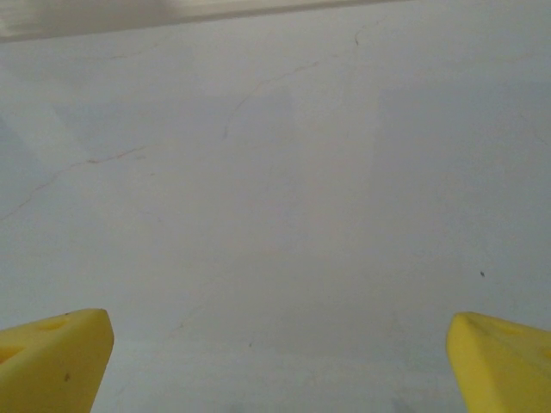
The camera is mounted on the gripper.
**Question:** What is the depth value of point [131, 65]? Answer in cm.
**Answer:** around 35.5 cm

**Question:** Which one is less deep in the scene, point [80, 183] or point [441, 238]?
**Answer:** point [441, 238]

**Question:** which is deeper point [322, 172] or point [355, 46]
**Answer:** point [355, 46]

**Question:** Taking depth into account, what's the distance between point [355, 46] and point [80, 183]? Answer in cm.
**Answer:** around 26.3 cm

